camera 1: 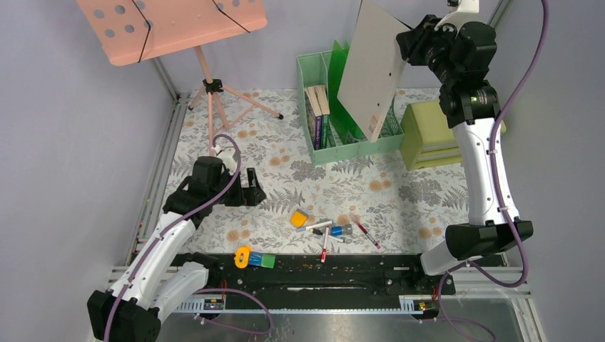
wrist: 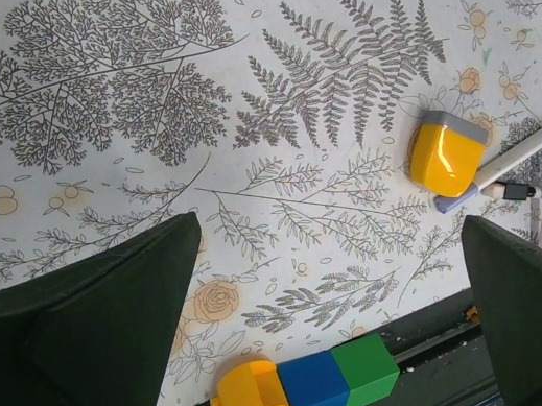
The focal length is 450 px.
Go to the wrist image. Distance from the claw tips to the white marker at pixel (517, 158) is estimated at 23.2 centimetres.
